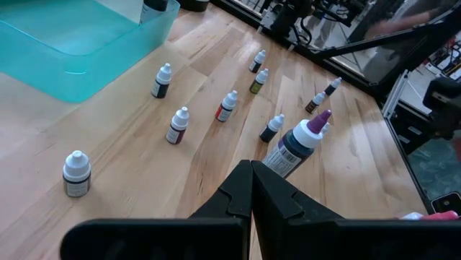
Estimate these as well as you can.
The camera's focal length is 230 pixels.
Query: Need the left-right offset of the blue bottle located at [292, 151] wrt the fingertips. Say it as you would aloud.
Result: right: five centimetres
